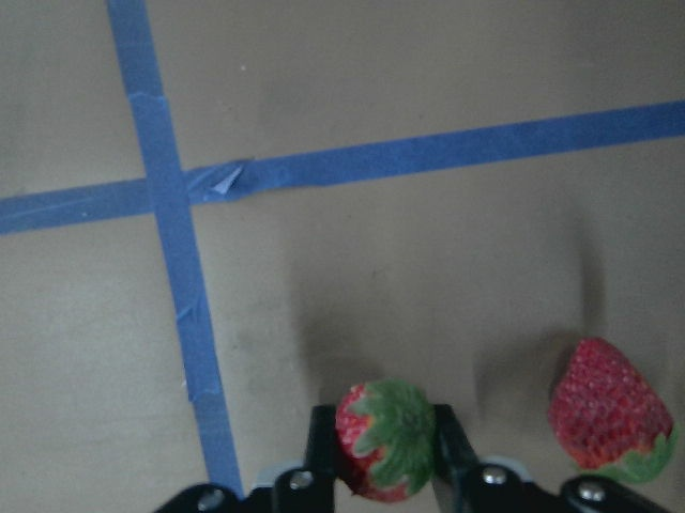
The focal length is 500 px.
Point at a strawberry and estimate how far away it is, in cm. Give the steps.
Location: (610, 421)
Edge pixels: (566, 451), (648, 384)
Size in pixels = √((648 − 566)² + (451 − 384)²) = 106 px
Physical size ≈ 2.9 cm
Distance from the camera = focal length × physical size ÷ size in pixels = 500 × 2.9 ÷ 106 = 13.7 cm
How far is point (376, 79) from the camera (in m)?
0.14
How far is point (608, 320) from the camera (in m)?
0.15
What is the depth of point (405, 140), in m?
0.14
